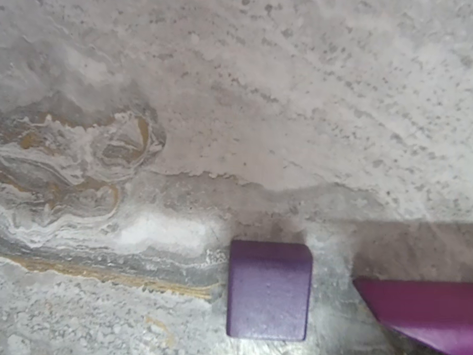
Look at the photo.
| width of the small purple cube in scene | 3 cm |
